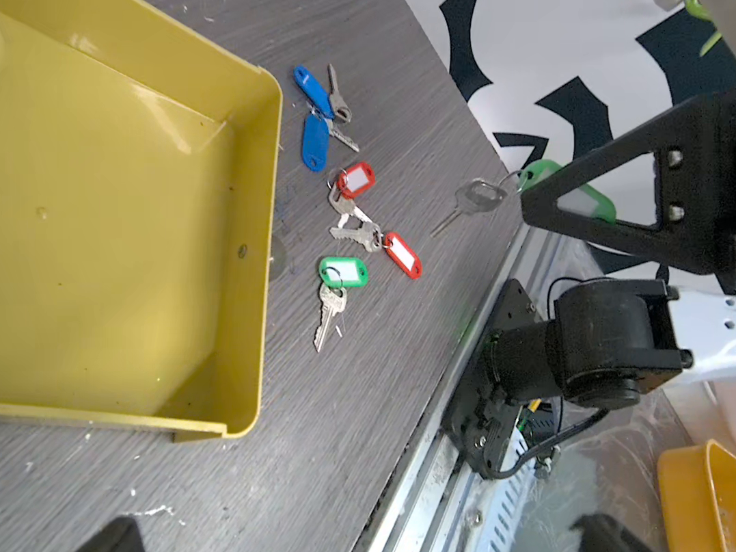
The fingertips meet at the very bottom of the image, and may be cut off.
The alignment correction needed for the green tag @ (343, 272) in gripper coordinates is 0.008m left and 0.065m down.
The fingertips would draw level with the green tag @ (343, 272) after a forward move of 0.258m.
